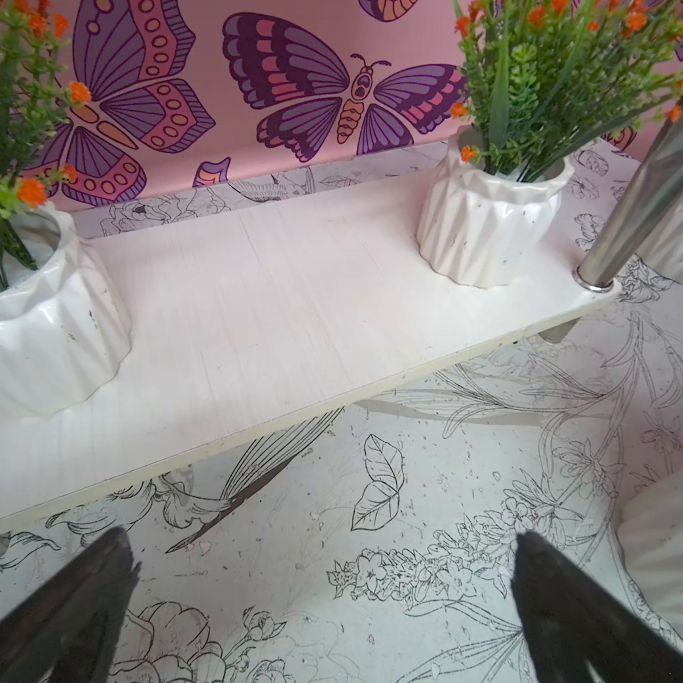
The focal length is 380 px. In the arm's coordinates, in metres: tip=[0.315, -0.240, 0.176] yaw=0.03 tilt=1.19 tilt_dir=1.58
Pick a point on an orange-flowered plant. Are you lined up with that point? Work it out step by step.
Orange-flowered plant: pixel (564, 79)
Spot straight below the gripper: (308, 631)
Error right in the image ≈ 0.126 m
Error up in the image ≈ 0.203 m
Image right, in the arm's axes = (cos(yaw), sin(yaw)) = (cos(0.03), sin(0.03)) = (1.000, 0.030)
Image up, in the arm's axes = (-sin(yaw), cos(yaw)) = (-0.030, 1.000)
Move = error right × image right + error up × image up = 0.126 × (1.000, 0.030) + 0.203 × (-0.030, 1.000) = (0.120, 0.207) m
Goal = tip + move = (0.315, -0.240) + (0.120, 0.207) = (0.435, -0.033) m
Distance to move = √(0.120² + 0.207²) = 0.239 m
Lined up (within 0.02 m)? 0.239 ≥ 0.02, so no
